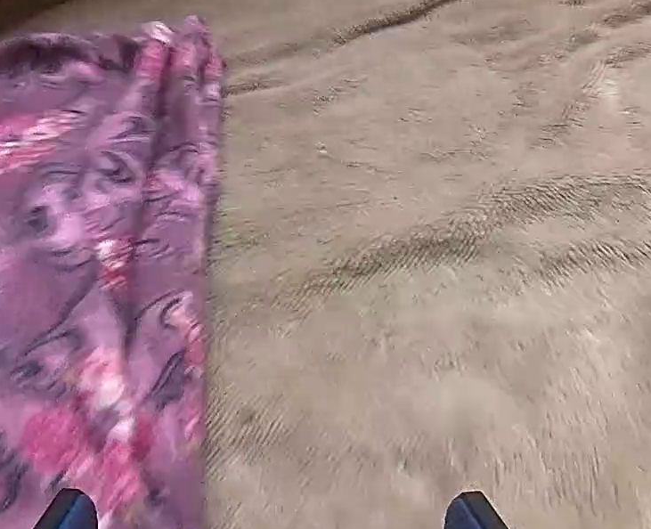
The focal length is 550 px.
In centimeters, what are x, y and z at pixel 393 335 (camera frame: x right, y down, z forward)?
(1.8, 1.8, 14.3)

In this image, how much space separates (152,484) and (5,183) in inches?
4.97

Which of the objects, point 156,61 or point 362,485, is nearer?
point 362,485

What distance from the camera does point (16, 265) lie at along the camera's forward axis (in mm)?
144

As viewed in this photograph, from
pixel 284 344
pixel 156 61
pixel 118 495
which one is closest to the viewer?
pixel 118 495

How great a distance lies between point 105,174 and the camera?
0.165 meters

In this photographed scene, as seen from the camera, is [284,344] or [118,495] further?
[284,344]

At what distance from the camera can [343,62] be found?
22.8 centimetres

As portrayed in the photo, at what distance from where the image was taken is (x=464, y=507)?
0.312ft

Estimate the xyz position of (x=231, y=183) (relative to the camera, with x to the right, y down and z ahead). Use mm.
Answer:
(-33, -30, 195)

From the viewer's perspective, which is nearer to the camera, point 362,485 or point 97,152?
point 362,485

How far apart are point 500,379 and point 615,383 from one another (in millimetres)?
30

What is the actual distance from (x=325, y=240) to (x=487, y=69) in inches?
4.02

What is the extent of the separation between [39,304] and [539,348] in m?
0.131

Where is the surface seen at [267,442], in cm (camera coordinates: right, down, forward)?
(-1.4, 4.4, 13.2)

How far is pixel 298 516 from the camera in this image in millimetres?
119

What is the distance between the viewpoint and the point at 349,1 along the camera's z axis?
0.259 m

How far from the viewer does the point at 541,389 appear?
124 mm

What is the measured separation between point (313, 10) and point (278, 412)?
0.210m

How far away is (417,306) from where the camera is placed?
0.147 m

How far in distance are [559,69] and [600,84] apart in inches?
0.70

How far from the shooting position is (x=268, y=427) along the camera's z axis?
13.5 centimetres

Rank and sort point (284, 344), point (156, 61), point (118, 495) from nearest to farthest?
point (118, 495), point (284, 344), point (156, 61)
